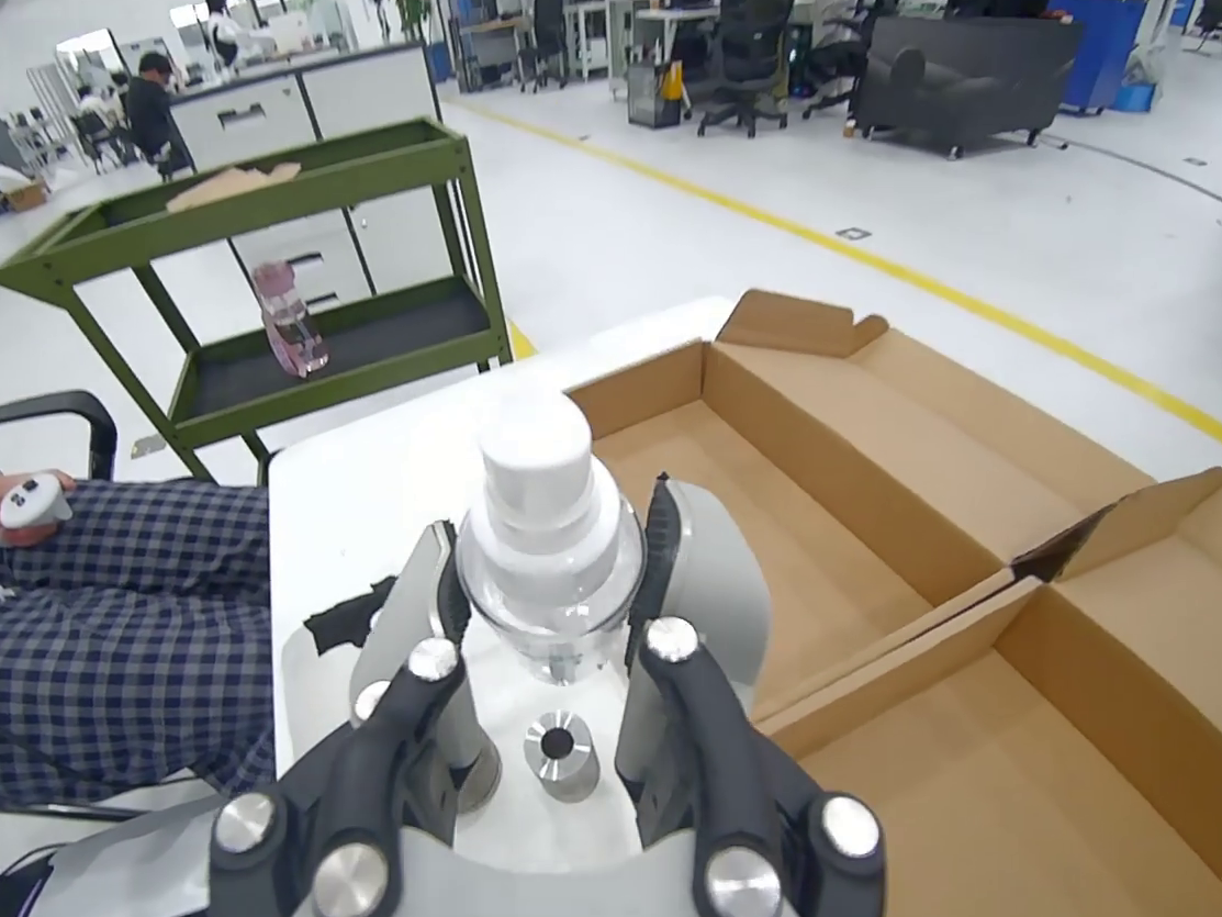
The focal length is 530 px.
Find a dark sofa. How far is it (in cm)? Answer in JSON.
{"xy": [973, 66], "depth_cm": 204.6}
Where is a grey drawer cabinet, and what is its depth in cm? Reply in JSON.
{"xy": [326, 98], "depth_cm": 136.3}
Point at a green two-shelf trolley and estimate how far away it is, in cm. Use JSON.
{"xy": [348, 334], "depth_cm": 115.3}
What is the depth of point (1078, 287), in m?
1.52
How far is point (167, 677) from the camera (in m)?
0.48
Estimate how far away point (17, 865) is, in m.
0.54
